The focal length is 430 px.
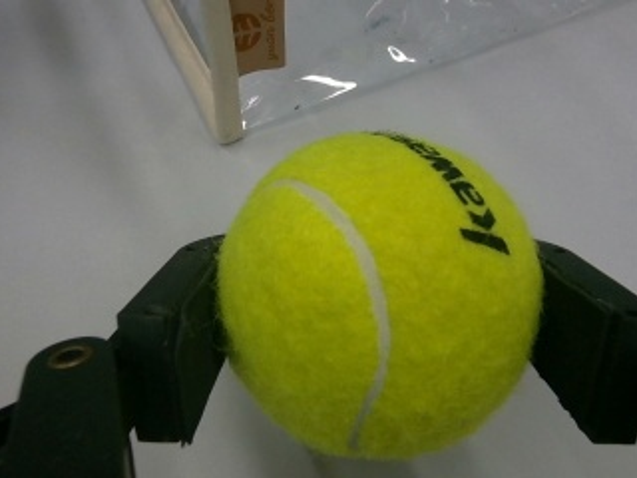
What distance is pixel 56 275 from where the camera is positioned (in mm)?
150

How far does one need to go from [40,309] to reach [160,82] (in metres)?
0.103

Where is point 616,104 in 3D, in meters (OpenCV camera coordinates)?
(0.128, -0.058, 0.180)

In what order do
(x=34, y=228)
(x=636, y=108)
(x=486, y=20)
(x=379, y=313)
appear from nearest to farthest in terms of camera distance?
(x=379, y=313) < (x=34, y=228) < (x=636, y=108) < (x=486, y=20)

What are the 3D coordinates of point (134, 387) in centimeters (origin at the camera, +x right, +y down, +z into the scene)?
(-2.9, 2.3, 6.9)

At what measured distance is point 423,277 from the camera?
6.4 centimetres

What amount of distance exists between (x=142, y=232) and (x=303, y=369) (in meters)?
0.110

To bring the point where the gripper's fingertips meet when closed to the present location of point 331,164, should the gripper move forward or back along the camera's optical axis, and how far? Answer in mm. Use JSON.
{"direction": "back", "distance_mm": 39}

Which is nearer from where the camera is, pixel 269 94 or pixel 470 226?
pixel 470 226

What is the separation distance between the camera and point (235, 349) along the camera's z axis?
0.261 feet

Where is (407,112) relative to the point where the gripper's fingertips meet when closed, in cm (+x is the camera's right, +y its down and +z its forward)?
(2.4, -5.9, 6.8)

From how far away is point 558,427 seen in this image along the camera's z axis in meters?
0.127

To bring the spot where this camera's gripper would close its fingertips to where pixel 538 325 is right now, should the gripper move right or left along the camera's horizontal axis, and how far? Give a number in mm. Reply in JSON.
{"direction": "right", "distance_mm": 28}

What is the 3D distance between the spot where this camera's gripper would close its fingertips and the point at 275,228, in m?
0.046

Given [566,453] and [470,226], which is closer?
[470,226]

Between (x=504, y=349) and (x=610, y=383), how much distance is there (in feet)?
0.058

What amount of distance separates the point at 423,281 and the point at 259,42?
0.111 metres

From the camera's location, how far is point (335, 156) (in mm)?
74

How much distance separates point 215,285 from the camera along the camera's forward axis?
0.278 ft

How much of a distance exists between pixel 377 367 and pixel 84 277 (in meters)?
0.123

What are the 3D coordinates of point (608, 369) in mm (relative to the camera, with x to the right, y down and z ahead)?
(47, 21, 68)

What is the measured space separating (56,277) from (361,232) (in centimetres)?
12.9

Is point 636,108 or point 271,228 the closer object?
point 271,228

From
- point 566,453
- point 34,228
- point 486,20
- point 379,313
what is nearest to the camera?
point 379,313

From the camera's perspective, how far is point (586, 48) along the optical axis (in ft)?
0.639

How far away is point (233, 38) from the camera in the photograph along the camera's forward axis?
5.31 inches

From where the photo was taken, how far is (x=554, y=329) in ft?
0.266
